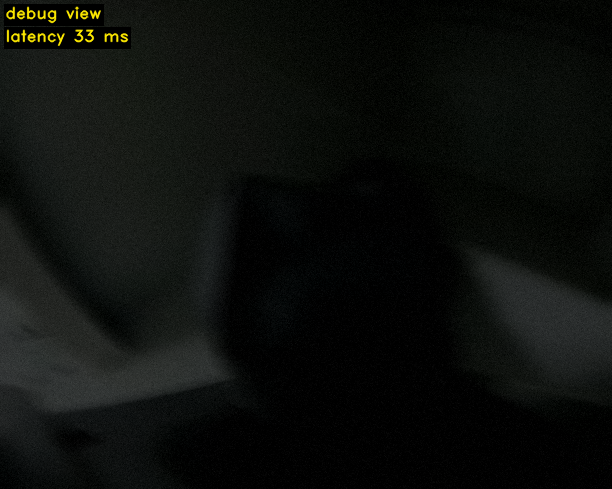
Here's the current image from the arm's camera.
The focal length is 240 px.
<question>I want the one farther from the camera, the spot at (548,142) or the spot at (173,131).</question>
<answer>the spot at (548,142)</answer>
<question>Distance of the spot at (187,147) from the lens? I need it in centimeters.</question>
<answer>12.8 centimetres</answer>
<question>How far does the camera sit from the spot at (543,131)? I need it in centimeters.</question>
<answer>14.6 centimetres</answer>
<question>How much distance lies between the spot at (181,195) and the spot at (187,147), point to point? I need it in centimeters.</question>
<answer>2.7 centimetres</answer>
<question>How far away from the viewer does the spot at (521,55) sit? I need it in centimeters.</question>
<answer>13.0 centimetres</answer>
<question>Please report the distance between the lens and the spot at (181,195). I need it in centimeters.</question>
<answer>13.7 centimetres</answer>
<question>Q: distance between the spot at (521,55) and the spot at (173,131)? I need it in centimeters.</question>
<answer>27.9 centimetres</answer>
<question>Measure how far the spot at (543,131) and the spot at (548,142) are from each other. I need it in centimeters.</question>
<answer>1.2 centimetres</answer>
